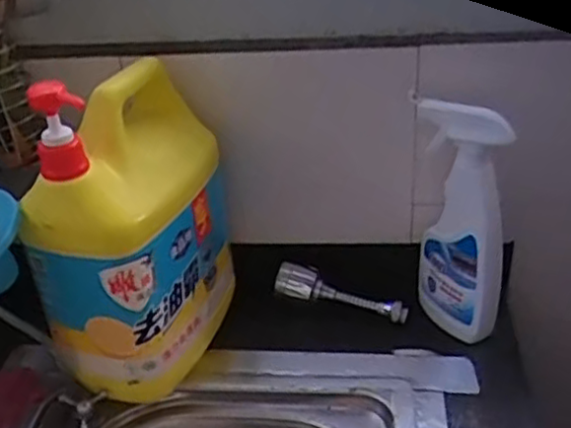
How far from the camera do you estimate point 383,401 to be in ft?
2.234

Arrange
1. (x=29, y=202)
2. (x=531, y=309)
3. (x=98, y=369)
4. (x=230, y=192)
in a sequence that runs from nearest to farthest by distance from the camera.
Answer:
(x=29, y=202) < (x=98, y=369) < (x=531, y=309) < (x=230, y=192)

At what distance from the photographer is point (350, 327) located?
2.524 feet

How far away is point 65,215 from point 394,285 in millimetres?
386

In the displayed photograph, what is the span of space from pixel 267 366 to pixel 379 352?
120 mm

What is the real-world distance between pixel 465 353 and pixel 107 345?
0.365 metres

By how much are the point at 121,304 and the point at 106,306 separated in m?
0.016

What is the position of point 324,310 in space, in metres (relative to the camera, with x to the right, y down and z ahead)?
(0.045, 0.109, 0.778)

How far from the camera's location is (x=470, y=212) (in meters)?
0.700

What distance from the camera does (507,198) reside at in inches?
26.62

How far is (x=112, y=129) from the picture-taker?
1.920 feet

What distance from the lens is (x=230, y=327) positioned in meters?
0.806

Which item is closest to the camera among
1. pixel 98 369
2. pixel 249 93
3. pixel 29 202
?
pixel 29 202

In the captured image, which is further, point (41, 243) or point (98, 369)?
point (98, 369)

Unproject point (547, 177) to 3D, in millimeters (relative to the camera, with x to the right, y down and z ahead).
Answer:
(240, -34, 626)

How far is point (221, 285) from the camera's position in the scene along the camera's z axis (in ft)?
2.420

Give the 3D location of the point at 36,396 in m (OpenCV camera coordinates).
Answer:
(-0.260, 0.191, 0.720)

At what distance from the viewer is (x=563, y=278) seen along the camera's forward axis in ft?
2.544

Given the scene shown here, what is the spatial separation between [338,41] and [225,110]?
180 millimetres

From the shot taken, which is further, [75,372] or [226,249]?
[226,249]

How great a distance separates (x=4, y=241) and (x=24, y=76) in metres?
0.221

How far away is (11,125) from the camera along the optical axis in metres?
0.671

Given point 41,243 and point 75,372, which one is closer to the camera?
point 41,243
